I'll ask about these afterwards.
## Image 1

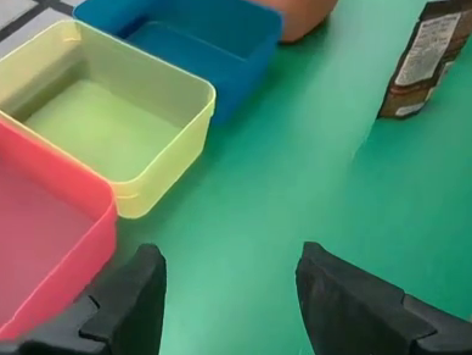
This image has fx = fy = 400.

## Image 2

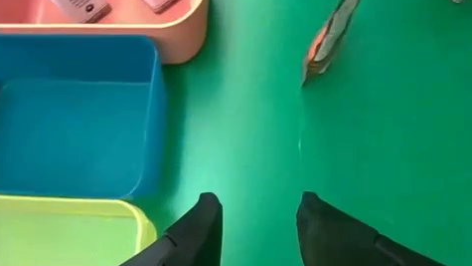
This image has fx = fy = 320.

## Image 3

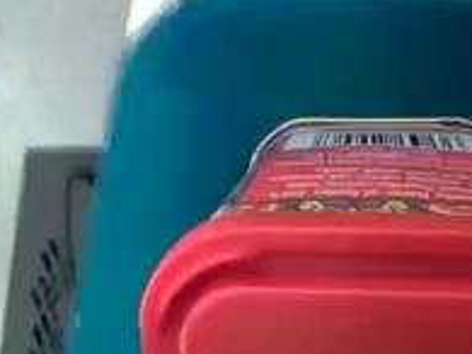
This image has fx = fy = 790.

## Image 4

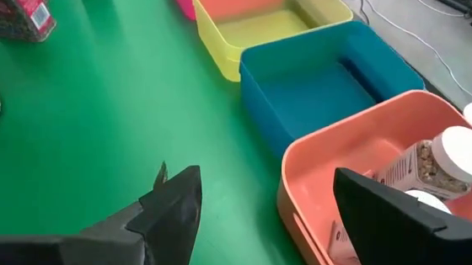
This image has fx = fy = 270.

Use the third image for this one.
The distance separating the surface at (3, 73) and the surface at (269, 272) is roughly 1.365 m.
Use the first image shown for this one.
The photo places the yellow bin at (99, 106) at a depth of 0.396 m.
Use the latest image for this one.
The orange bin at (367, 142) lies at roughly 0.320 m from the camera.
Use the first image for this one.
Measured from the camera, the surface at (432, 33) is 0.349 m away.
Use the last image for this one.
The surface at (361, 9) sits 1.960 m from the camera.
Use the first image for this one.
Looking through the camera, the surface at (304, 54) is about 0.474 m away.
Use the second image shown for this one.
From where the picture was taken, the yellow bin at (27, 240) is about 0.265 m away.
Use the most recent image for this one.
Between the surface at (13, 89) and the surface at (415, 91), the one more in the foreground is the surface at (415, 91).
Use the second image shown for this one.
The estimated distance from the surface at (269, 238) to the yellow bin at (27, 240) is 0.208 m.
